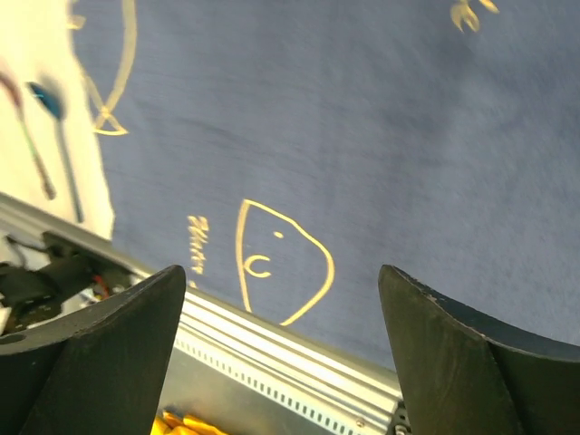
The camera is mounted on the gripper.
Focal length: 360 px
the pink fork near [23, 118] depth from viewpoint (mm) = 494
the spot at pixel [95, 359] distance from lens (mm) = 79
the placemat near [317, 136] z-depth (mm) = 300
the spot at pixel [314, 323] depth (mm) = 395
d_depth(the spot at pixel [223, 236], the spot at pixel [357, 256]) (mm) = 73
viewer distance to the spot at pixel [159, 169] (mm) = 406
